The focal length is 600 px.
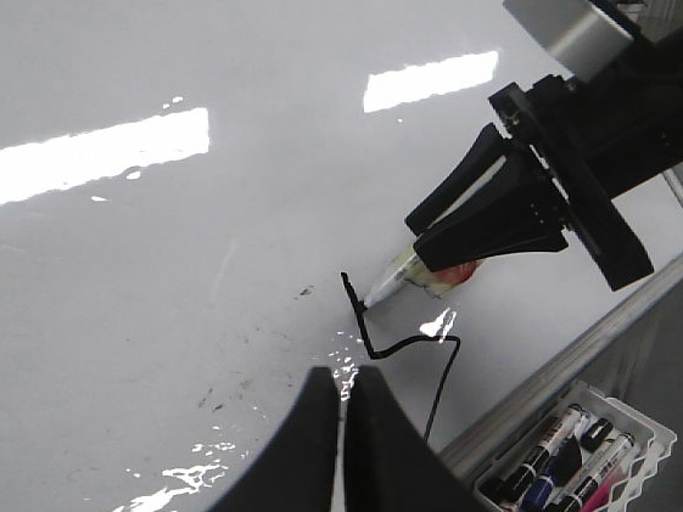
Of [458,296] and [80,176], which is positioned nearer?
[80,176]

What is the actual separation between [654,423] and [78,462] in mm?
561

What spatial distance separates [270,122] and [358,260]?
0.321ft

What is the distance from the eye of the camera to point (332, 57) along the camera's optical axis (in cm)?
40.4

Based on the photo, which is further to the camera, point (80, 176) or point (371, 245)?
point (371, 245)

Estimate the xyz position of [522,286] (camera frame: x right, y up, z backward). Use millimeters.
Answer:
(133, -22, -440)

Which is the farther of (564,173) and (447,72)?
(447,72)

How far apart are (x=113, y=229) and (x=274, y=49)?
0.165 meters

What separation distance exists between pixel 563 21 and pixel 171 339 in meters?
0.215

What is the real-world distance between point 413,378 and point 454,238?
97 mm

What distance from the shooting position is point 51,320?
255 millimetres

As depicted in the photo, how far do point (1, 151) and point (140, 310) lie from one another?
0.302 feet

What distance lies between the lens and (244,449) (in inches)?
11.03

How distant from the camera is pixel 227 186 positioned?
32.4 cm

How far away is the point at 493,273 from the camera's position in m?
0.427

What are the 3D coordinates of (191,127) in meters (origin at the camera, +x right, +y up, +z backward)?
(-0.081, 0.070, -0.325)

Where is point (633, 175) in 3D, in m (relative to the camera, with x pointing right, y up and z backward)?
(0.131, 0.036, -0.269)

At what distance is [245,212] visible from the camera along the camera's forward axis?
0.325 metres

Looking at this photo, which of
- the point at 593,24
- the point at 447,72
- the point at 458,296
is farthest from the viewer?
the point at 447,72

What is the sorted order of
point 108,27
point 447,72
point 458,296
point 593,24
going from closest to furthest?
point 593,24
point 108,27
point 458,296
point 447,72

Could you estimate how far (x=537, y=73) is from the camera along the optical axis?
0.545 meters

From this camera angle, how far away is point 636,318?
1.647ft

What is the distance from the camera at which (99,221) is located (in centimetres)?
28.0
